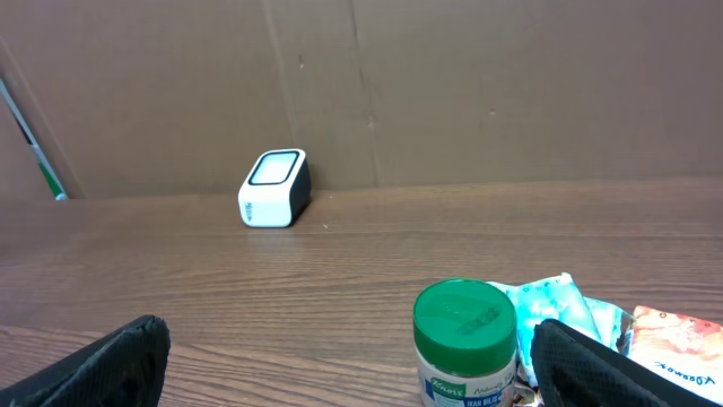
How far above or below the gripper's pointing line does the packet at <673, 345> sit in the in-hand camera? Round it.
5 in down
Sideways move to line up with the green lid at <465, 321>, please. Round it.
3 in right
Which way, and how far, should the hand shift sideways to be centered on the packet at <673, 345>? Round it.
9 in right
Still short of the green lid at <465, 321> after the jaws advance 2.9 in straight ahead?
Yes
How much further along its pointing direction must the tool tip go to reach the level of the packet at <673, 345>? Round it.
Around 5 in
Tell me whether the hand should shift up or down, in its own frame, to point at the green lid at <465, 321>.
Down
